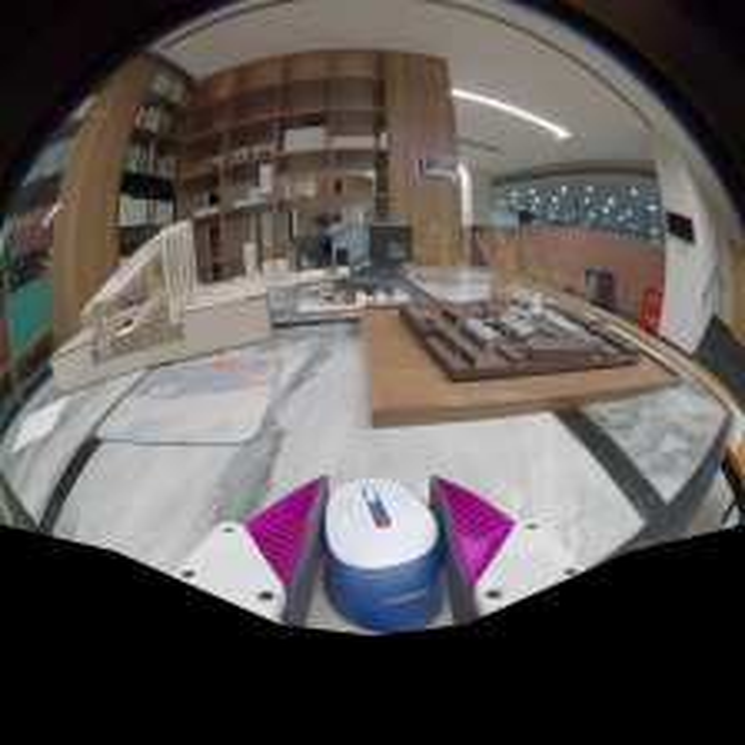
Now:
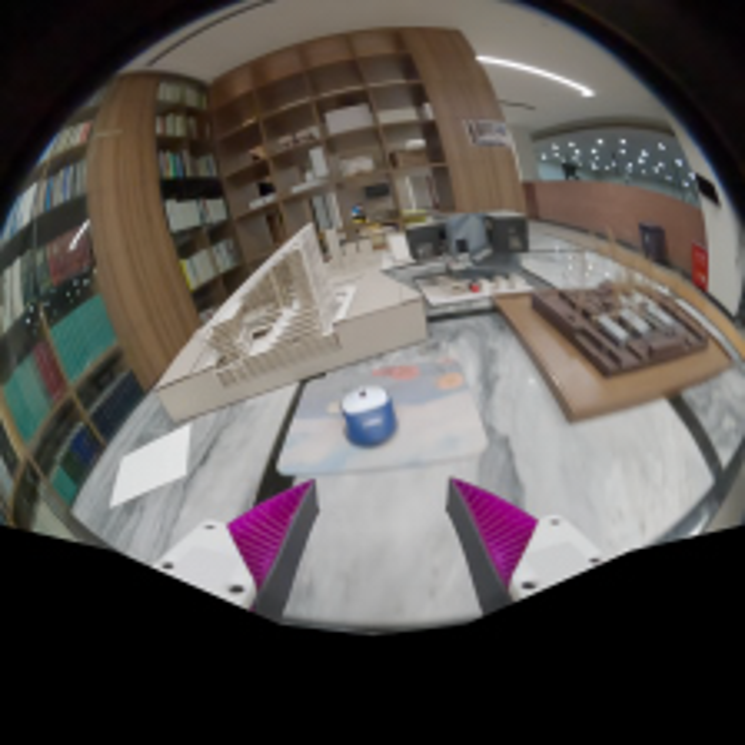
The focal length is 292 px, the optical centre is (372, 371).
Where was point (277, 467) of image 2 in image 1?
[96, 432]
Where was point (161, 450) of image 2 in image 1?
[45, 413]
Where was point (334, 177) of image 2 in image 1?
[276, 197]
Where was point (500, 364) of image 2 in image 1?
[326, 364]
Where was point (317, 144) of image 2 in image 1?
[269, 161]
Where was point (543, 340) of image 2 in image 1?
[390, 344]
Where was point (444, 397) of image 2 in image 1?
[246, 388]
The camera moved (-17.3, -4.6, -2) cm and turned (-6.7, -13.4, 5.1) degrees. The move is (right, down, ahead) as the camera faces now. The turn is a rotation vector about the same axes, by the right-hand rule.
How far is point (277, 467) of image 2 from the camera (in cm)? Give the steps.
Same point in image 1: (96, 432)
Lens distortion: too large to triangulate
Depth ≈ 34.5 cm
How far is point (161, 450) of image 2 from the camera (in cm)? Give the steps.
Same point in image 1: (45, 413)
Lens distortion: too large to triangulate
Depth ≈ 41.5 cm
